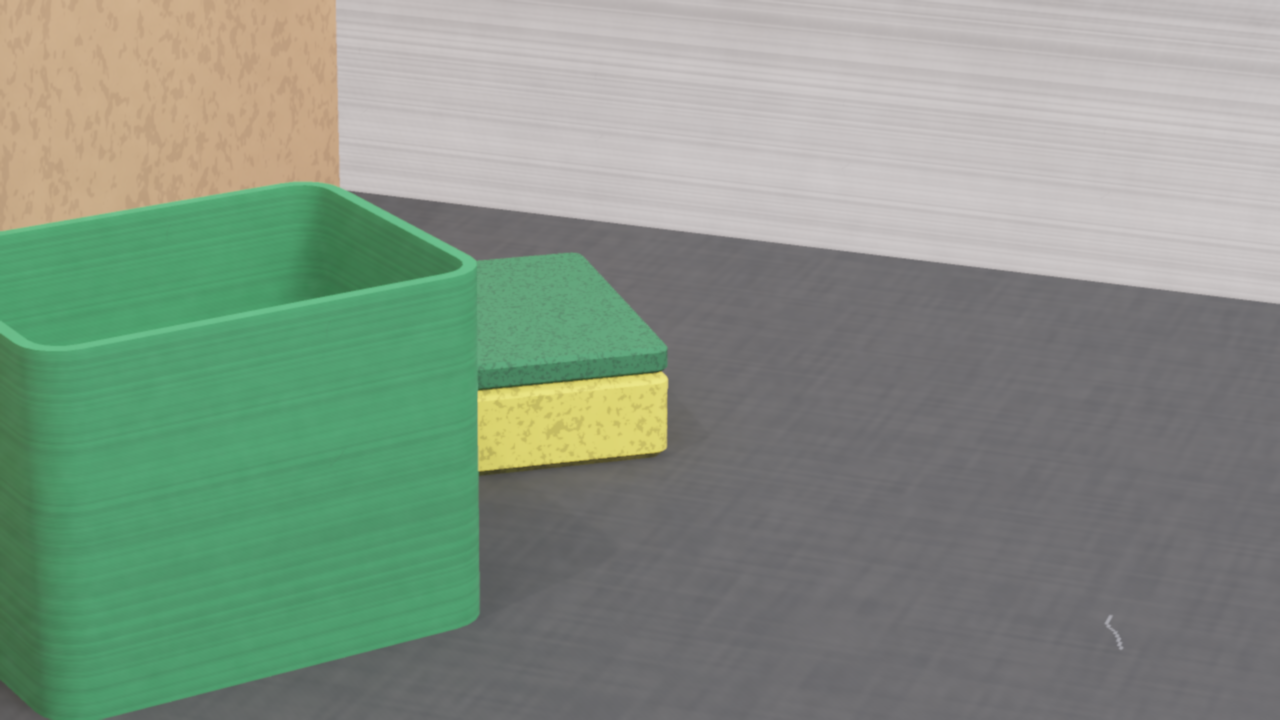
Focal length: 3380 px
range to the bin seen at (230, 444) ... 60.2 centimetres.
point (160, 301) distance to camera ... 66.1 centimetres.
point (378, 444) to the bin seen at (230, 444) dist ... 3.1 centimetres.
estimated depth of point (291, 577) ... 61.7 centimetres.
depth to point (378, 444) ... 61.9 centimetres.
